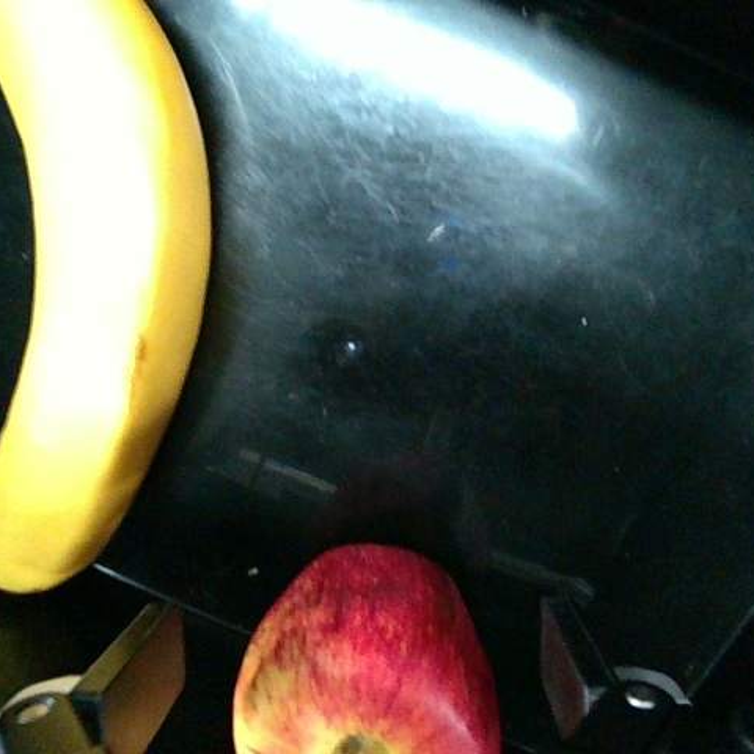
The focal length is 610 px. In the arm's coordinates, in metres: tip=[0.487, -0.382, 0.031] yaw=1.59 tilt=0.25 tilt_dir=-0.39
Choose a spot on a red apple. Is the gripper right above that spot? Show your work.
Red apple: at (368, 652)
Where the gripper would land: (365, 613)
Offset right in the image ≈ 0.004 m
Offset up in the image ≈ 0.001 m
Image right, in the arm's axes = (cos(yaw), sin(yaw)) = (cos(1.59), sin(1.59)) = (-0.019, 1.000)
Image up, in the arm's axes = (-sin(yaw), cos(yaw)) = (-1.000, -0.019)
Move = offset right × image right + offset up × image up = 0.004 × (-0.019, 1.000) + 0.001 × (-1.000, -0.019) = (-0.001, 0.004) m
New position = tip + move = (0.487, -0.382) + (-0.001, 0.004) = (0.486, -0.378) m
Distance to move = √((-0.001)² + 0.004²) = 0.004 m
Lined up (within 0.02 m)? 0.004 < 0.02, so yes
